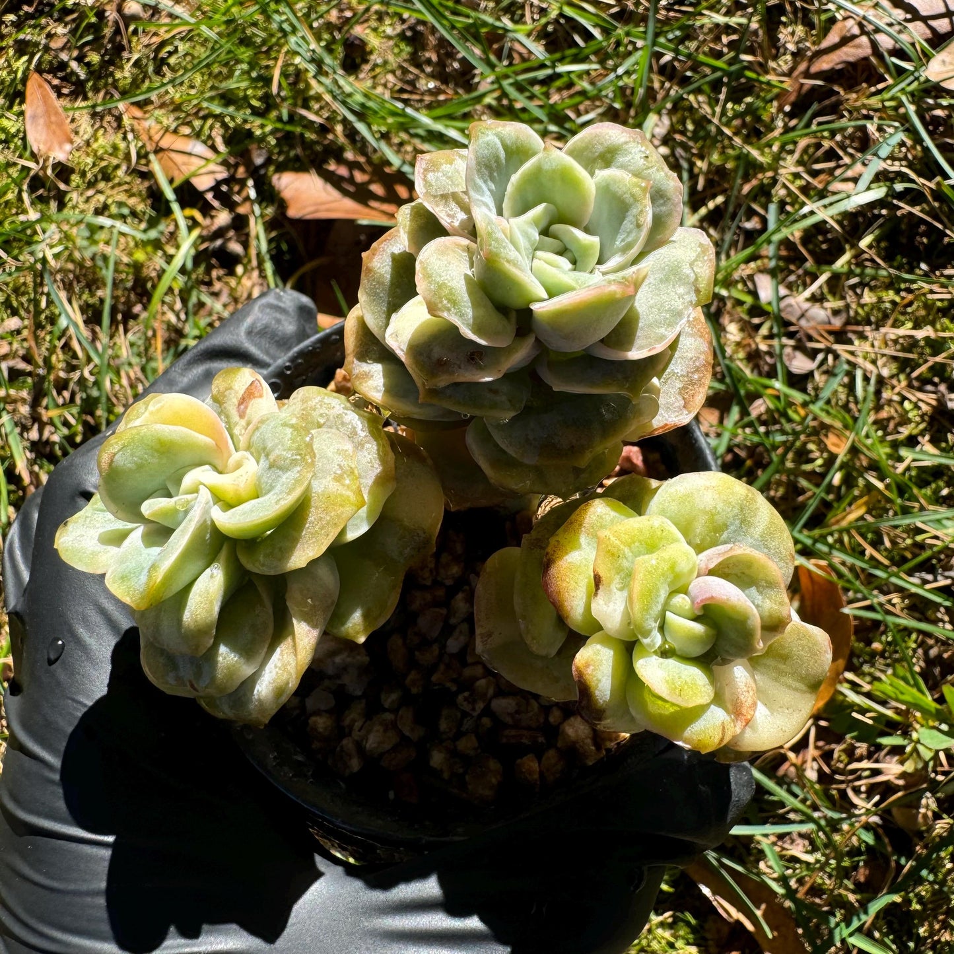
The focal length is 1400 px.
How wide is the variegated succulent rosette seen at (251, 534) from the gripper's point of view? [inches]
around 2.0 in
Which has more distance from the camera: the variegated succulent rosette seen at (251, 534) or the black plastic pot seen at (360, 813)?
the black plastic pot
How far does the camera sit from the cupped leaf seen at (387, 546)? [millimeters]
around 219 mm
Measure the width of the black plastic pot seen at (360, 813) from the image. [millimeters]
around 95 mm
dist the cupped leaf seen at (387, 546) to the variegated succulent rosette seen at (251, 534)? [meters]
around 0.025 m
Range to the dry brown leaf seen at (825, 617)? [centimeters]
around 32.6 cm
